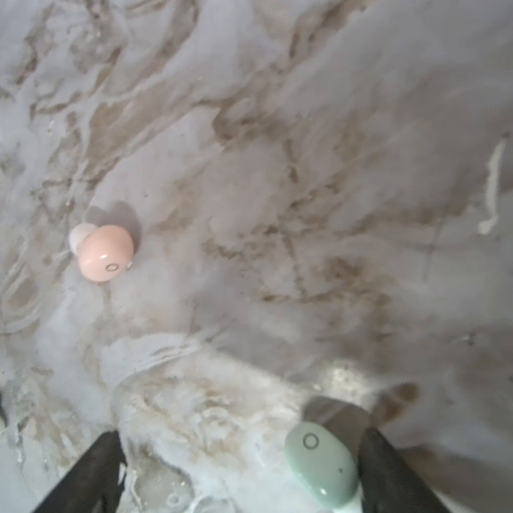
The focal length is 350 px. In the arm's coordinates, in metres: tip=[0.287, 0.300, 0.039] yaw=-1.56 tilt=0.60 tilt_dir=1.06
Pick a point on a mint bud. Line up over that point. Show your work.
Mint bud: pixel (323, 468)
Spot straight below the gripper: (270, 405)
Gap right in the picture ~ 0.020 m
Gap up in the picture ~ -0.006 m
Picture right, in the arm's axes = (cos(yaw), sin(yaw)) = (cos(-1.56), sin(-1.56)) = (0.011, -1.000)
Picture up, in the arm's axes = (-sin(yaw), cos(yaw)) = (1.000, 0.011)
Move = gap right * picture right + gap up * picture up = 0.020 * (0.011, -1.000) + (-0.006) * (1.000, 0.011) = (-0.006, -0.020) m
New position = tip + move = (0.287, 0.300) + (-0.006, -0.020) = (0.281, 0.280) m
Length of the move = sqrt((-0.006)**2 + (-0.020)**2) = 0.021 m
Lined up before moving (within 0.02 m)? 0.021 >= 0.02, so no
